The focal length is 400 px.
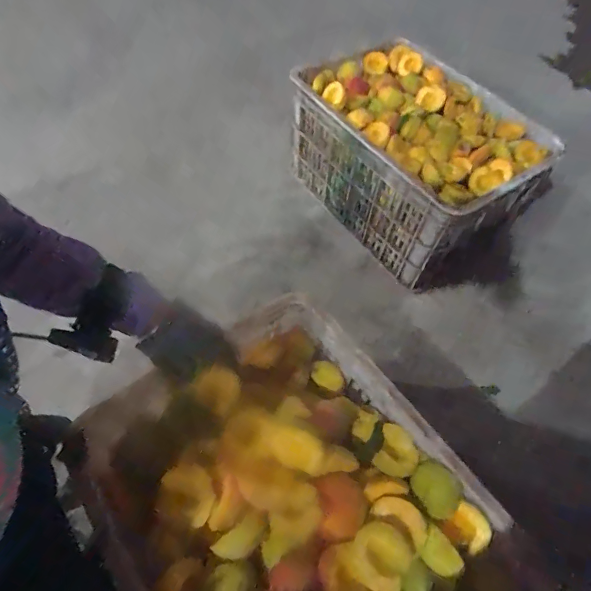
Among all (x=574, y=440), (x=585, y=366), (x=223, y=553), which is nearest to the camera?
(x=223, y=553)

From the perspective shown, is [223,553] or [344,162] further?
[344,162]

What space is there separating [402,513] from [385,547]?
0.041 m

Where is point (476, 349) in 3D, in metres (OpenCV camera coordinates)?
(0.365, 0.109, 0.797)

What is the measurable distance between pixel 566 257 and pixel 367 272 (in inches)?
21.59

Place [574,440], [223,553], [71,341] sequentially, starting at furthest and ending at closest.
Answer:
[574,440]
[71,341]
[223,553]

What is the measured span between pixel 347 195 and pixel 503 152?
12.85 inches

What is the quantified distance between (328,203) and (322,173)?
8.4 cm

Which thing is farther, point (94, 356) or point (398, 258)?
point (398, 258)

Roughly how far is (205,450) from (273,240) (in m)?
0.634

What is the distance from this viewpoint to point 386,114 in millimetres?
830

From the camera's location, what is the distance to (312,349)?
1.921 feet

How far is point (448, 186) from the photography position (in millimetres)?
779

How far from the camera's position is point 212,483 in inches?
17.21

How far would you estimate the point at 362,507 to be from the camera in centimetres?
44.6

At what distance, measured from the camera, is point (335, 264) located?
97.7 cm

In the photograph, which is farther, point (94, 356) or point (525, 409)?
point (525, 409)

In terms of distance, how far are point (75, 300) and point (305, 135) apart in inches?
26.75

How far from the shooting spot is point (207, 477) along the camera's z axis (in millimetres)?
440

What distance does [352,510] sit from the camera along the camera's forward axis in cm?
44.2

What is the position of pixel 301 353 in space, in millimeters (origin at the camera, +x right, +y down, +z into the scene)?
(9, 85, 581)

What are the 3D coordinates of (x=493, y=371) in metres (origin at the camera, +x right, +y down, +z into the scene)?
(0.394, 0.151, 0.788)

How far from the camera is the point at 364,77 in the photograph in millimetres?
925
